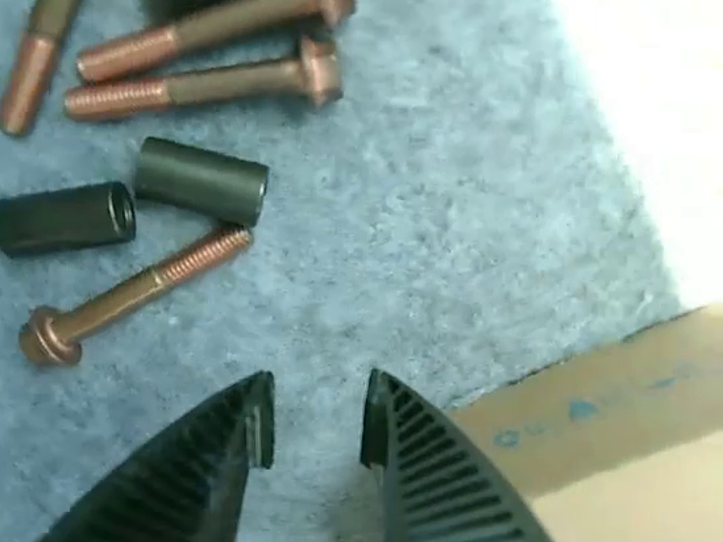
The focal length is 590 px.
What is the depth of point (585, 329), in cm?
19.3
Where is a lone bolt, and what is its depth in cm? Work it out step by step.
Pixel: (132, 300)
Edges: (22, 350), (233, 257)
Span in pixels = sqrt((233 - 22)^2 + (350 - 257)^2) = 231 px
Physical span: about 6.8 cm
Distance = focal length * physical span / span in pixels = 590 * 6.8 / 231 = 17.4 cm
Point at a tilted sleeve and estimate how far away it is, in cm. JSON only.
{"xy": [203, 179], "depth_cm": 15.9}
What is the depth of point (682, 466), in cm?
14.9
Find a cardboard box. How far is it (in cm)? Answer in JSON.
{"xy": [618, 453], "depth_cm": 15.3}
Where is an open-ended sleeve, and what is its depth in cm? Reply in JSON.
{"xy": [66, 219], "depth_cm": 16.1}
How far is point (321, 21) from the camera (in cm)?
16.0
